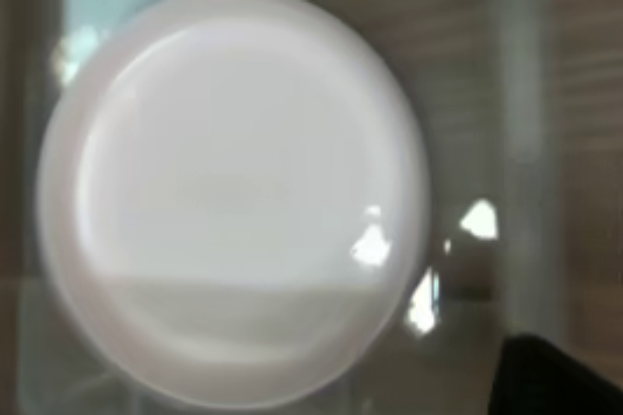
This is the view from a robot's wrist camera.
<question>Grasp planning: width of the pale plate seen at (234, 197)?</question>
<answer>roughly 18.5 cm</answer>
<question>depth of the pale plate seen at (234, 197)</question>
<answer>roughly 34.8 cm</answer>
